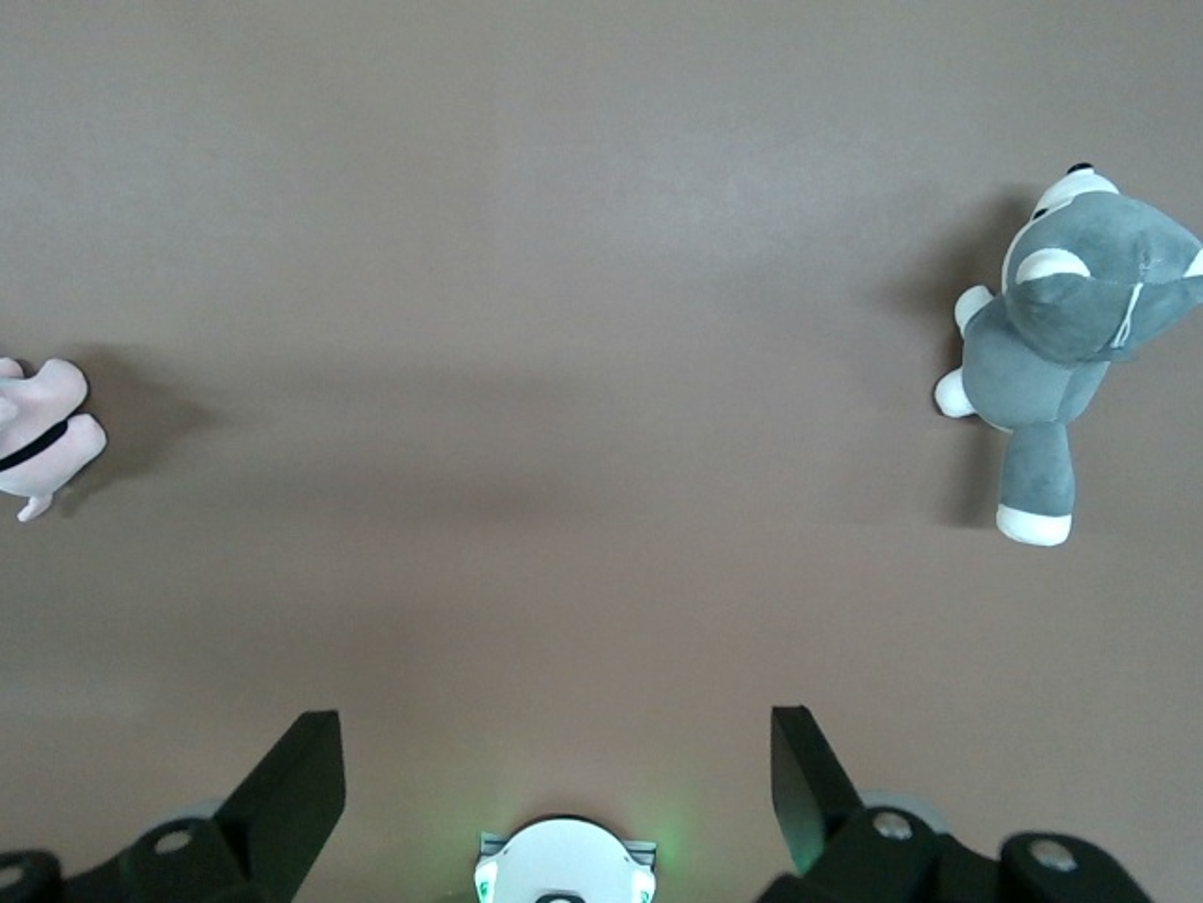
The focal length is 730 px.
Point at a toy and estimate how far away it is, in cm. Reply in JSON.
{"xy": [47, 443], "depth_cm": 59.8}
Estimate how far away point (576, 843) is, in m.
0.725
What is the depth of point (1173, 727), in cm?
70.9
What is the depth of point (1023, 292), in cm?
49.2
